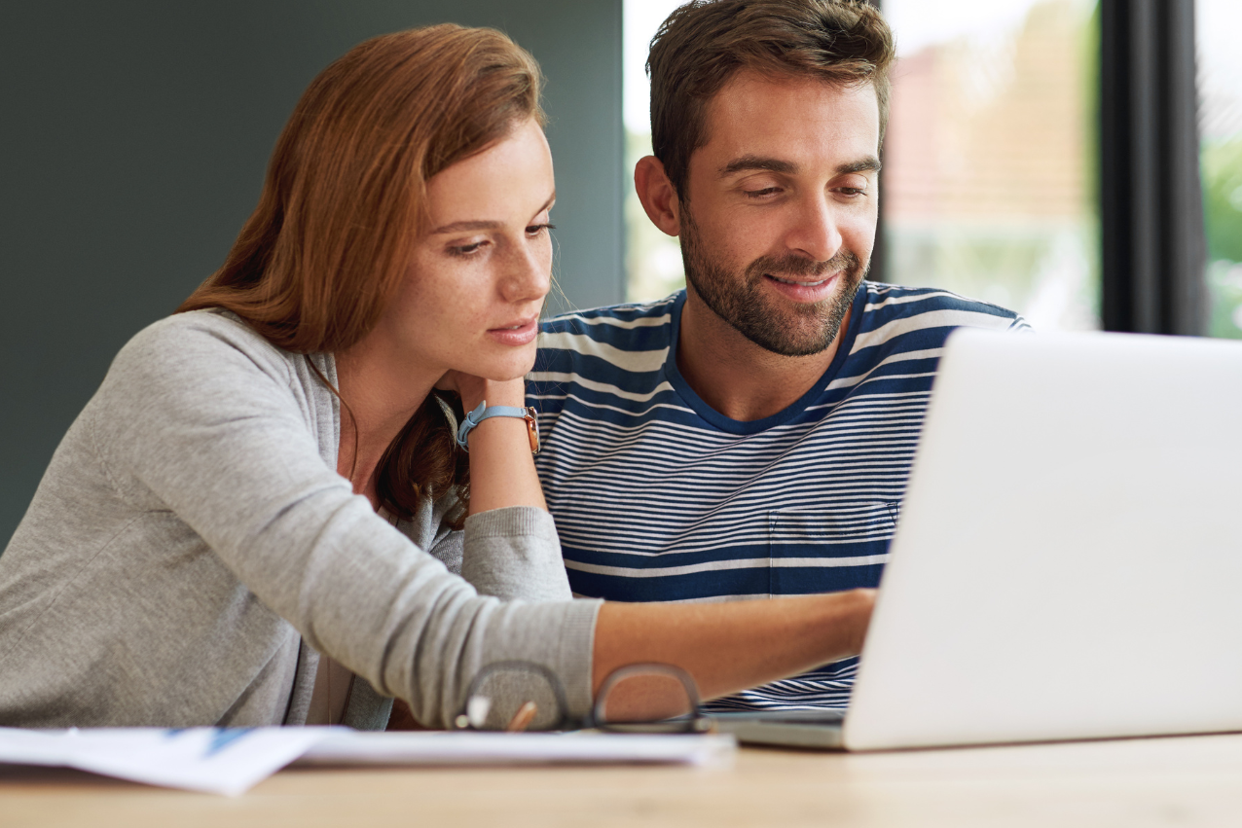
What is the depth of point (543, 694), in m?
0.953
